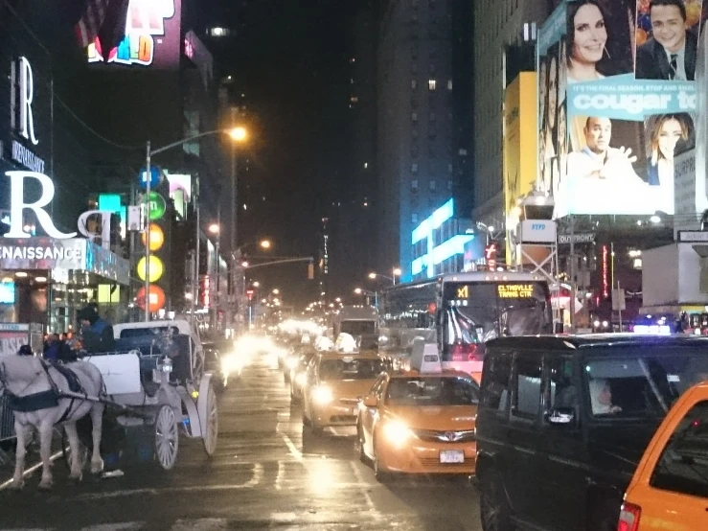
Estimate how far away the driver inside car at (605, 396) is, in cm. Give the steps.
Endpoints: (600, 378), (600, 414)
Real span ≈ 28.8 cm
Span in the image = 414 - 378 = 36 px
Focal length ≈ 1090 px
Depth = focal length · real span / span in the image = 1090 · 28.8 / 36 = 872.0 cm
